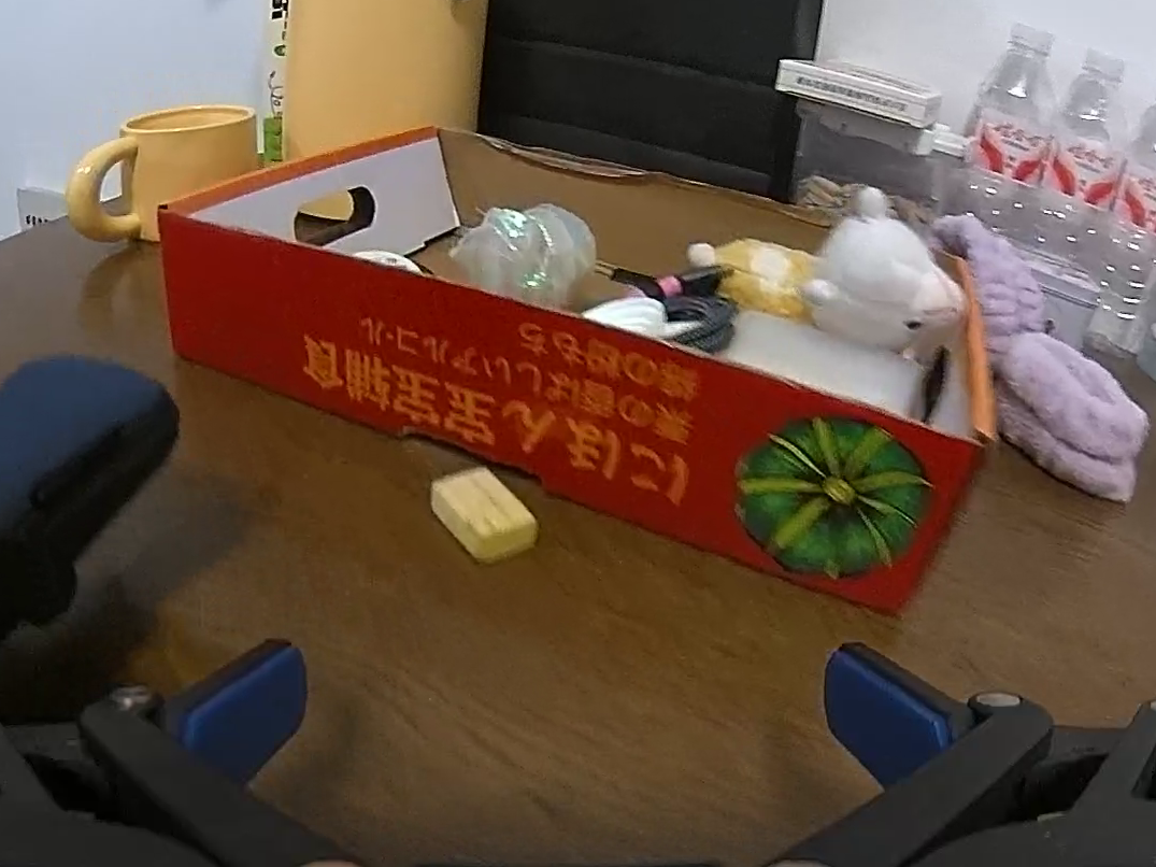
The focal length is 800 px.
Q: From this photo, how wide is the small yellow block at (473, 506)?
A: 2.3 centimetres
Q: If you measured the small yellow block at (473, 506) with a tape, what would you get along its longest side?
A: 3.5 centimetres
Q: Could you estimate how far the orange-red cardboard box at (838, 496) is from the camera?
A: 23.5 centimetres
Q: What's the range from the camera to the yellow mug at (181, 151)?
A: 43.1 centimetres
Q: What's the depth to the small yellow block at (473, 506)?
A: 25.5 centimetres
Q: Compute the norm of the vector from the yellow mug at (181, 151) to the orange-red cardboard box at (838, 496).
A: 43.0 centimetres
